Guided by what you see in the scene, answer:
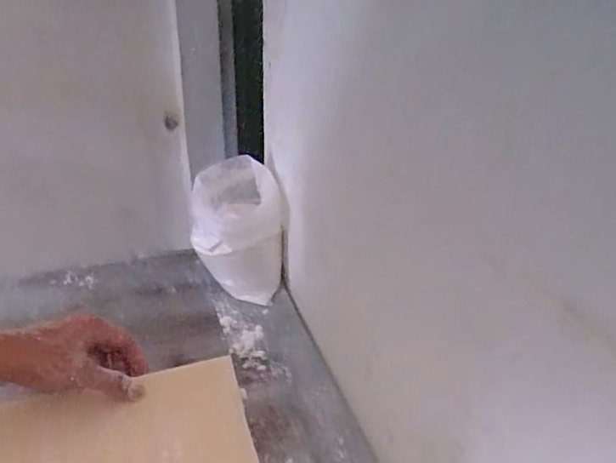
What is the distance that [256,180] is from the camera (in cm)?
66.6

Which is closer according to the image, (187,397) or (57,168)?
(187,397)

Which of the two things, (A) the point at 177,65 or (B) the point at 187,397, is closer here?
(B) the point at 187,397

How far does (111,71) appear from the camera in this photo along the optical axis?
1.31 meters

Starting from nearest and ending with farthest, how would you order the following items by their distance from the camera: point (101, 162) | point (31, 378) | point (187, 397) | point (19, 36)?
point (31, 378) < point (187, 397) < point (19, 36) < point (101, 162)

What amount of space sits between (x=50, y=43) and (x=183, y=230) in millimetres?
561

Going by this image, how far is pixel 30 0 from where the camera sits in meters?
1.17

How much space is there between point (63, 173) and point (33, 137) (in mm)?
129

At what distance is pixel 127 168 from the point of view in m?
1.49

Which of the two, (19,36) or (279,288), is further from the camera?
(19,36)

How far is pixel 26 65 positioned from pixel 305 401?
1.19 m

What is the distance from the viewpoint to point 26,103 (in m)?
1.42

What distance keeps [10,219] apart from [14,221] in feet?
0.04

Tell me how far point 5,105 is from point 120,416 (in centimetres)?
124.7

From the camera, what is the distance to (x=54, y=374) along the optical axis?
446mm

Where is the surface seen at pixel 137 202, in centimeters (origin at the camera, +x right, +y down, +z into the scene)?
(-49.1, -8.2, 154.8)

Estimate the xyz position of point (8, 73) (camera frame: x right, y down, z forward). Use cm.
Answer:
(-74.3, -39.1, 133.4)

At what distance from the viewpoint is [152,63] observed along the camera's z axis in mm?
1212

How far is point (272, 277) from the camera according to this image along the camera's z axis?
67.6 cm

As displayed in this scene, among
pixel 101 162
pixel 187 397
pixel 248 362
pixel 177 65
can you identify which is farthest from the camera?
pixel 101 162

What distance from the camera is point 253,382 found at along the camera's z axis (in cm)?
55.7

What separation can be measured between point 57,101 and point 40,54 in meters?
0.14

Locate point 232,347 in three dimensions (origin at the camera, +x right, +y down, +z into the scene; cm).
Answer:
(-8.5, 13.1, 60.6)
